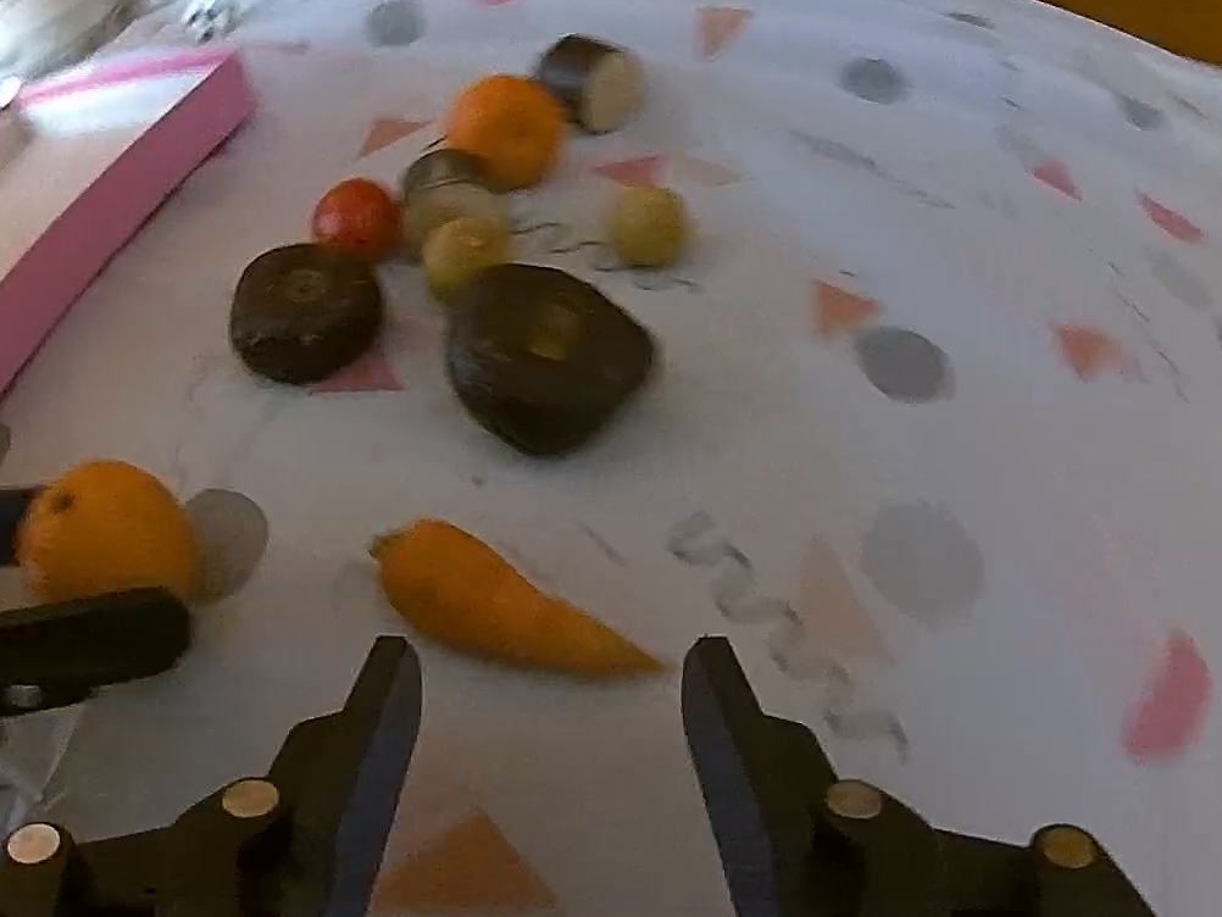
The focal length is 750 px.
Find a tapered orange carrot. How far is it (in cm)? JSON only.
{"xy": [506, 601], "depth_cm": 14.0}
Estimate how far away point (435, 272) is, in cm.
20.2
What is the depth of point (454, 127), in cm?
23.6
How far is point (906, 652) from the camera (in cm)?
14.2
